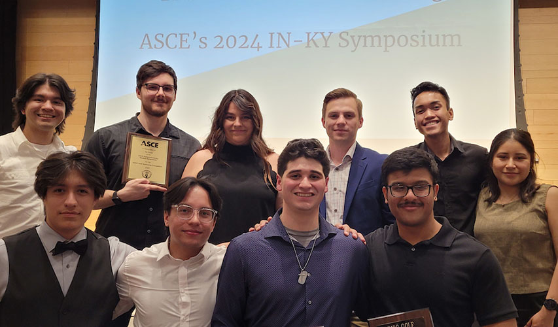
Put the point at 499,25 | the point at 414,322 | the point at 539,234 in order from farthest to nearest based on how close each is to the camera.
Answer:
the point at 499,25, the point at 539,234, the point at 414,322

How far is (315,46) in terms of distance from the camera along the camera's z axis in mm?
4578

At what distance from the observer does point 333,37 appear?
4570mm

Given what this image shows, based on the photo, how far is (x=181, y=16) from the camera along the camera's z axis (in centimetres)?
464

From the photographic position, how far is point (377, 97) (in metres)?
4.49

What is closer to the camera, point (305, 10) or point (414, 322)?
point (414, 322)

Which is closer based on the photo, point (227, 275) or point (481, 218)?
point (227, 275)

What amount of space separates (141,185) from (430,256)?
1.57 m

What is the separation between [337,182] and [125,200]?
4.00 ft

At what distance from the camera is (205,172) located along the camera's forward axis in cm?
259

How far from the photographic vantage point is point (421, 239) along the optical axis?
2012 mm

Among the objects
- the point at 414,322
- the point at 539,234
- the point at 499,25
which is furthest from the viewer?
the point at 499,25

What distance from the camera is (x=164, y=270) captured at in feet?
6.64

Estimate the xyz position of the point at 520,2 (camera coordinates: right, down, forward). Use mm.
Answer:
(2538, -1688, 4855)

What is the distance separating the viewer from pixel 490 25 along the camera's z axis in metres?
4.41

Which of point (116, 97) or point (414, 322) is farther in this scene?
point (116, 97)

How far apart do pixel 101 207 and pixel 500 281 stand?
82.3 inches

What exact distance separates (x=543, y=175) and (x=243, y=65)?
130 inches

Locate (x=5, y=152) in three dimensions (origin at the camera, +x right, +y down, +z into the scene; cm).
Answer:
(-150, -6, 253)

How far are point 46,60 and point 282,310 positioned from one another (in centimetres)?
470

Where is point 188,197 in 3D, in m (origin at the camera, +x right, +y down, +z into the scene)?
(-0.41, 0.15, 2.07)

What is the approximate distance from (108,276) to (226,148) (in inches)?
39.1

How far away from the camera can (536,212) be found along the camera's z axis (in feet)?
8.13
